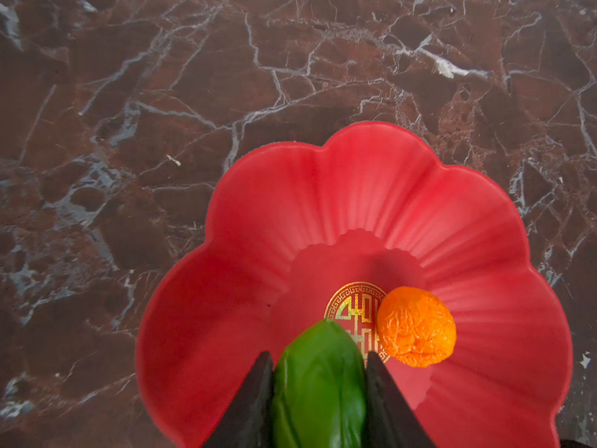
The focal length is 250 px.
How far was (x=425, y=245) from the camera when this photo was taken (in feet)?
0.650

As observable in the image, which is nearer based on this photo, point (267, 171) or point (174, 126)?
point (267, 171)

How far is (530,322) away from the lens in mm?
164

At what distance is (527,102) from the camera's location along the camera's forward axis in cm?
26.1

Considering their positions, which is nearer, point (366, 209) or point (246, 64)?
point (366, 209)

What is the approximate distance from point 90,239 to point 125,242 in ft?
0.068

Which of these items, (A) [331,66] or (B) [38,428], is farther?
(A) [331,66]

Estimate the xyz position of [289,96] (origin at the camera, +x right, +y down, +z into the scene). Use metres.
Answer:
(-0.007, -0.105, 0.224)

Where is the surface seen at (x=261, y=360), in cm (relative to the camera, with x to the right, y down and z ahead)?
(-1.3, 4.4, 8.9)

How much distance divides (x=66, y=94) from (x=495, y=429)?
1.217 feet

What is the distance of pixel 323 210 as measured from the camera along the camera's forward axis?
0.614 ft

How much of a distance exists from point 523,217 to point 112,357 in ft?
1.155

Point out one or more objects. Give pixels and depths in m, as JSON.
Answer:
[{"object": "fruit bowl", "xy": [350, 185], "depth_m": 0.185}]

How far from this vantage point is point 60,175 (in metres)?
0.189

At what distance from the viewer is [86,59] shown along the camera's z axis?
0.209 m

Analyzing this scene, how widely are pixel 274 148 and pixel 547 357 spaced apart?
0.220 metres

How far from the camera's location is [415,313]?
0.486 ft

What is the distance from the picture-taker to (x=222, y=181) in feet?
0.484
